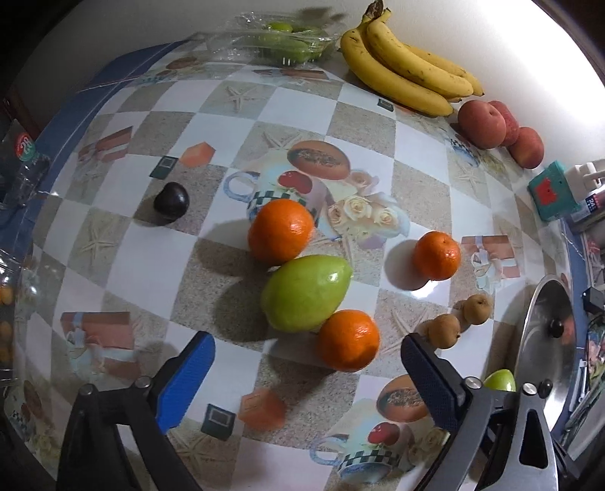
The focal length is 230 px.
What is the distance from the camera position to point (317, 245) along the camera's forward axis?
16.0 centimetres

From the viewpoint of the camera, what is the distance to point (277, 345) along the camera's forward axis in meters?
0.14

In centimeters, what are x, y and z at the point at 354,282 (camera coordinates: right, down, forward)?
(3.3, 1.1, 15.7)

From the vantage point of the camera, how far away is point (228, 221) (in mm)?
156

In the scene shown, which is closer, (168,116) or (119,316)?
(119,316)

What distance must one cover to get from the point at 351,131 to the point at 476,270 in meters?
0.17

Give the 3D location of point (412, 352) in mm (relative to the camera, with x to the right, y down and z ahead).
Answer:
(51, 42, 99)

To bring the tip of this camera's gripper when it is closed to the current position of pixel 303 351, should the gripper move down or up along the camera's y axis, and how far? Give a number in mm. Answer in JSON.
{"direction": "down", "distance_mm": 20}

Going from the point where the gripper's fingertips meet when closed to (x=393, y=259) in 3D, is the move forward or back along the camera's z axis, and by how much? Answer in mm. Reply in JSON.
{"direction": "forward", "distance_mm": 34}

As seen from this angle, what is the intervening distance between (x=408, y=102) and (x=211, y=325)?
0.31 metres

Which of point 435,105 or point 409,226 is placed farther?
point 435,105

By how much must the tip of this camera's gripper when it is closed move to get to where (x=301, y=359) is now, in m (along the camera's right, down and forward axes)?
(-0.003, 0.024, 0.009)

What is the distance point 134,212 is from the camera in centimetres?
14.8

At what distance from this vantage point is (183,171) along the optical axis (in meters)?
0.16

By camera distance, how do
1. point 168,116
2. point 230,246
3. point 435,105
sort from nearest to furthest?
point 230,246 → point 168,116 → point 435,105

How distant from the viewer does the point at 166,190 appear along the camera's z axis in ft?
0.44

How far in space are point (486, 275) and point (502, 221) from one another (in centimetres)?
8.5

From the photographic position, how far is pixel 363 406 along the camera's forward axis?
135 millimetres

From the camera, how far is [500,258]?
18.3cm

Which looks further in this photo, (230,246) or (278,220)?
(230,246)

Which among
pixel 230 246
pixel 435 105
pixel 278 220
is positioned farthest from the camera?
pixel 435 105

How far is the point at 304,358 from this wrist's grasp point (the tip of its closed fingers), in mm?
25

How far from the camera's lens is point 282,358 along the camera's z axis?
138mm

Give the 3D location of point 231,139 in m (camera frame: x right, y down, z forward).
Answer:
(-0.065, -0.110, 0.174)

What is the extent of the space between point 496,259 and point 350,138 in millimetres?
191

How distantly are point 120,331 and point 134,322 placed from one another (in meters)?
0.02

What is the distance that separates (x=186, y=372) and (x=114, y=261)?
0.12m
